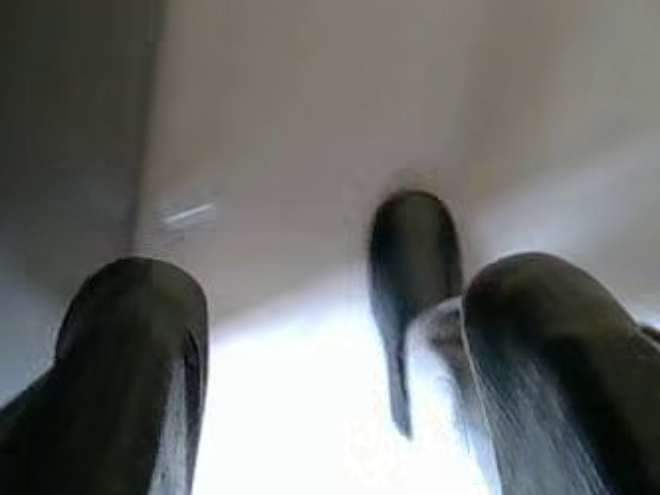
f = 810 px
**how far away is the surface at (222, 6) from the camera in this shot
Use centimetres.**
59 cm

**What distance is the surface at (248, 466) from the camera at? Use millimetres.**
643 mm

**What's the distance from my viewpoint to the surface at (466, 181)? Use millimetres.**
629 mm

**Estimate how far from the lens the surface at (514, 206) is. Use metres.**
0.63 m

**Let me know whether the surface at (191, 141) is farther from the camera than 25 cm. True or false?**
true

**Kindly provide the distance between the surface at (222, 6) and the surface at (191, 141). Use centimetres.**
10 cm

